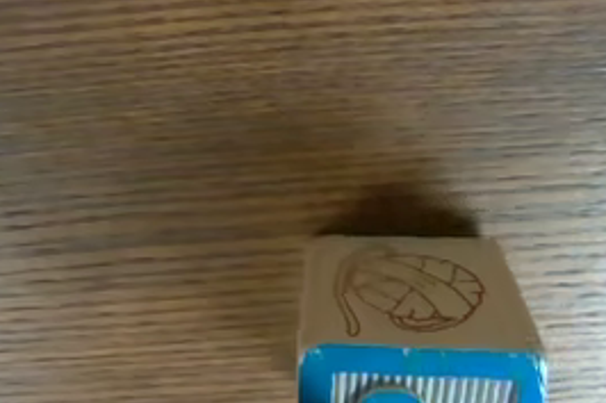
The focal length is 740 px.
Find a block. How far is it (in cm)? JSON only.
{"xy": [420, 365], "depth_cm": 9.3}
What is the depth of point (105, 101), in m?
0.105
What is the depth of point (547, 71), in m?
0.105
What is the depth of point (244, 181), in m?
0.111
